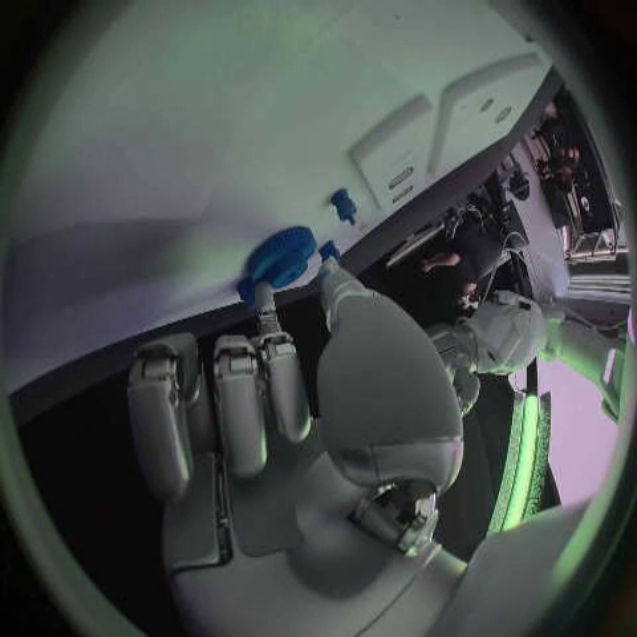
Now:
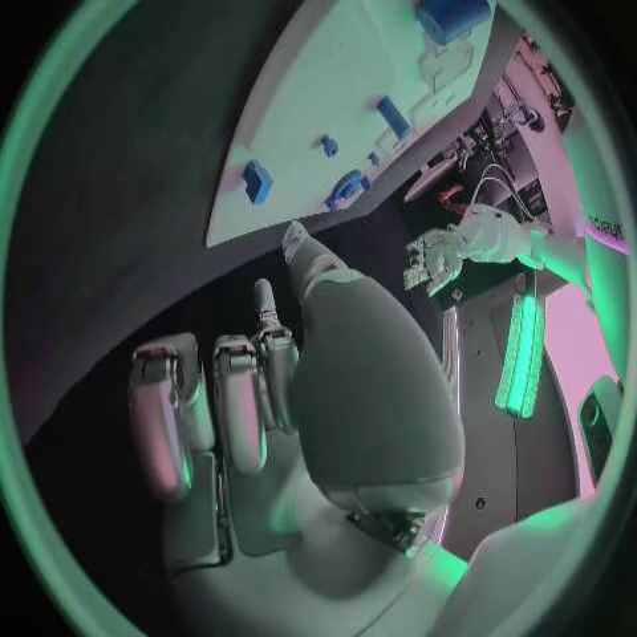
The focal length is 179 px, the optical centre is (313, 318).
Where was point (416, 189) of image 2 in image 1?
[398, 255]
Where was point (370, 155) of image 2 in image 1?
[336, 196]
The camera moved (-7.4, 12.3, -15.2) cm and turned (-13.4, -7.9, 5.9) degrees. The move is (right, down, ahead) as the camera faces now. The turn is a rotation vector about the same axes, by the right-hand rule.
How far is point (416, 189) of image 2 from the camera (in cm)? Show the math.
Match in image 1: (398, 255)
Lens distortion: too large to triangulate
Depth by eye ≈ 140.4 cm
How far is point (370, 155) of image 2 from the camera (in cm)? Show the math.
Match in image 1: (336, 196)
Lens distortion: too large to triangulate
Depth by eye ≈ 24.3 cm
